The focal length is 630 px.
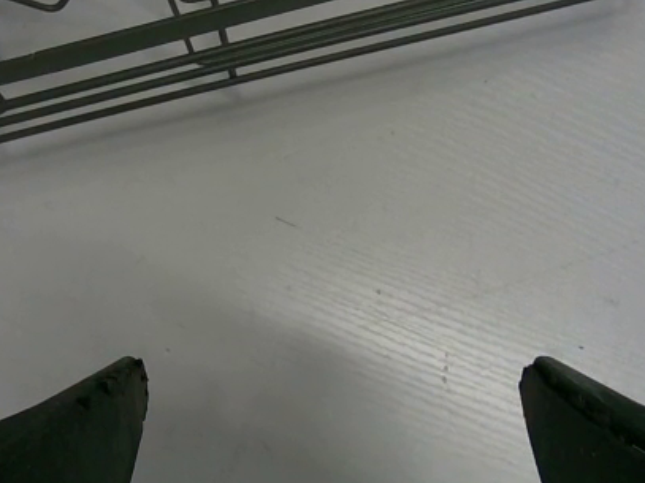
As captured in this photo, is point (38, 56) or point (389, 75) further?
point (389, 75)

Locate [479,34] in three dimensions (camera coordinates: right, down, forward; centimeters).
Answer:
(7.3, -9.6, 29.1)

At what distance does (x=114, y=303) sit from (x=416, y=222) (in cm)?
13.6

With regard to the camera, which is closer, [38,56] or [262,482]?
[38,56]

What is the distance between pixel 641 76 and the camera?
0.286 metres

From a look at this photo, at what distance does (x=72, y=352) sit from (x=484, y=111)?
0.211 metres

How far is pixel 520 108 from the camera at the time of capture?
28.5cm

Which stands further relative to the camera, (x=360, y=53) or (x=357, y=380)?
(x=360, y=53)

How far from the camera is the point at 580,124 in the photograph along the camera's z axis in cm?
28.3

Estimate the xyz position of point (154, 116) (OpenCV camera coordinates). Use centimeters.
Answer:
(-7.6, -5.6, 28.7)

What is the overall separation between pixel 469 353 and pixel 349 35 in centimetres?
15.3

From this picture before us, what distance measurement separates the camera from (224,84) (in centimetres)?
28.6

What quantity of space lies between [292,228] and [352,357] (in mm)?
62

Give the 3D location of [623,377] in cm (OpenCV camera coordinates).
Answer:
(13.0, 5.9, 26.2)

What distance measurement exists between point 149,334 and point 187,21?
139 millimetres

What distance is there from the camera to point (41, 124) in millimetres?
283

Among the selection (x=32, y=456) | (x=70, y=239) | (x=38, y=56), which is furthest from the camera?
(x=70, y=239)

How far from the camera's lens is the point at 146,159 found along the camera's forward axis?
284mm

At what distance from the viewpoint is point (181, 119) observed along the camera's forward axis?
287mm

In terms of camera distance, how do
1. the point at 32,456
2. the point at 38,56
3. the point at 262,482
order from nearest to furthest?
1. the point at 32,456
2. the point at 38,56
3. the point at 262,482

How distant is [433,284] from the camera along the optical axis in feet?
0.889

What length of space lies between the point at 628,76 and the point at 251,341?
0.210 m

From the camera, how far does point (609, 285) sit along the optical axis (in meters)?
0.269
